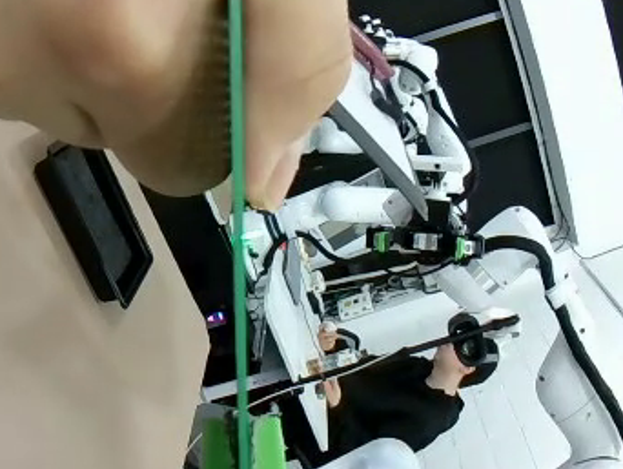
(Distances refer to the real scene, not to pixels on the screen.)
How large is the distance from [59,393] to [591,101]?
4730mm

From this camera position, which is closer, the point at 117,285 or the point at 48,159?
the point at 48,159

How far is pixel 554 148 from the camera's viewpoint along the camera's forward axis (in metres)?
4.704

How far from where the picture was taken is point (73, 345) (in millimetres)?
595

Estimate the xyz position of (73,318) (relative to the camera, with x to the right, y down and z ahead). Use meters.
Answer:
(-0.232, 0.081, 0.613)

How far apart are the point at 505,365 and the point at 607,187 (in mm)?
1657

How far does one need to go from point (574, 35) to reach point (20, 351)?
15.327 ft

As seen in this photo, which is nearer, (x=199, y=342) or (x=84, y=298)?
(x=84, y=298)

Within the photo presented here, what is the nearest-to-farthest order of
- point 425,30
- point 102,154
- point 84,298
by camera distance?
point 84,298, point 102,154, point 425,30

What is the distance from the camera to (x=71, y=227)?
0.648m

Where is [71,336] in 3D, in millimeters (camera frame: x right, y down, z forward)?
(-228, 96, 596)

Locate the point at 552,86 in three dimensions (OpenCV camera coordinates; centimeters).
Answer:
(174.8, -107.1, 448.8)

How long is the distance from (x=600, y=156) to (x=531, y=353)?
1.609 metres

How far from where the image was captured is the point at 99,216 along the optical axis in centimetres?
73.4

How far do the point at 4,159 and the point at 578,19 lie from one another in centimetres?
460.2

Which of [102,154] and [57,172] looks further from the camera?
[102,154]

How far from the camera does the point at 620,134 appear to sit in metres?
4.609

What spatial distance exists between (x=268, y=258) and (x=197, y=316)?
1.062 metres

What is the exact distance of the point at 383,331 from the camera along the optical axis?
4787mm

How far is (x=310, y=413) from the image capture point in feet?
7.607

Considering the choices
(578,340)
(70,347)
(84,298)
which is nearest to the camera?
(70,347)

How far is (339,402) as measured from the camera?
2.759 meters

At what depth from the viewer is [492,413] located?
3899mm
